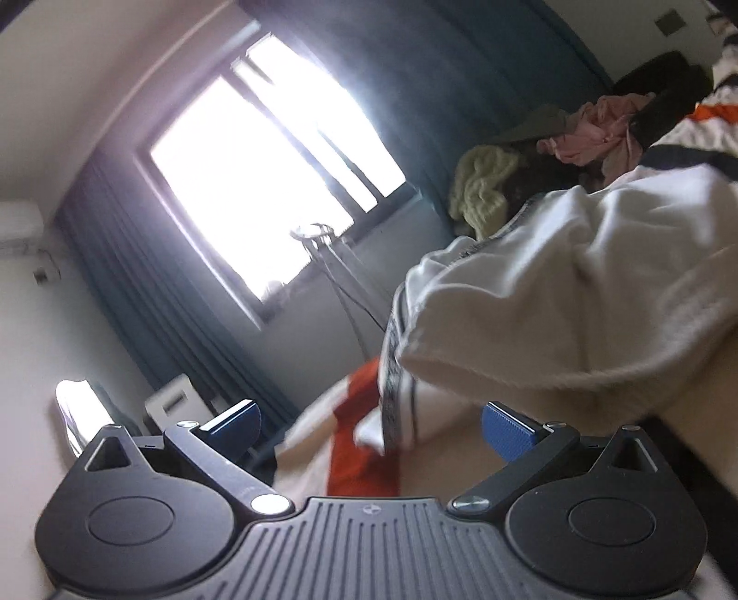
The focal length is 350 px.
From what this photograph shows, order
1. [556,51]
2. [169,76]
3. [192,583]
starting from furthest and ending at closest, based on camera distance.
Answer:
[169,76] → [556,51] → [192,583]

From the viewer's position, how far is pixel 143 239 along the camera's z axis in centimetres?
170.5

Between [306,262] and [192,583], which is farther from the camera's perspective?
[306,262]

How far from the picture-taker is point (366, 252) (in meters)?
1.711

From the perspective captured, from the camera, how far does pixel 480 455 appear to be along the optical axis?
246 mm

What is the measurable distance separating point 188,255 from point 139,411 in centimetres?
95.0

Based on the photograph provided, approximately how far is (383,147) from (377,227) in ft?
1.318

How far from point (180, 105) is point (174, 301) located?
1331 millimetres

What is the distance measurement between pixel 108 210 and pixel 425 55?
6.922ft

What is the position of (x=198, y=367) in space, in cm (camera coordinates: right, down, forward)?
(-100.5, 25.8, 179.1)

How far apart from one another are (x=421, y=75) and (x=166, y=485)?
1870 millimetres

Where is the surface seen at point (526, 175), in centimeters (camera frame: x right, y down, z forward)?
(58.5, -56.8, 116.8)

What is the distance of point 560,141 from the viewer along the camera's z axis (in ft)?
3.488

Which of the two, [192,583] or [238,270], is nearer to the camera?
[192,583]

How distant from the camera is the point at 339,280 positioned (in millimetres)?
1706

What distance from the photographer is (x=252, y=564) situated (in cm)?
4.3

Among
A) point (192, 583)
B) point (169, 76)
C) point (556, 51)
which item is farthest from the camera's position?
point (169, 76)

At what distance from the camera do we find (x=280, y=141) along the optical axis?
1759 mm

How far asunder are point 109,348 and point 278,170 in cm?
151.6

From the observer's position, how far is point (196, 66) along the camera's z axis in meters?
1.524

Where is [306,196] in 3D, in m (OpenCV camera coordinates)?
(-0.380, -0.706, 1.835)

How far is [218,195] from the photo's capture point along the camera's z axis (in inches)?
73.05

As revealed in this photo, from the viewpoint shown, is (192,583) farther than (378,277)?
No
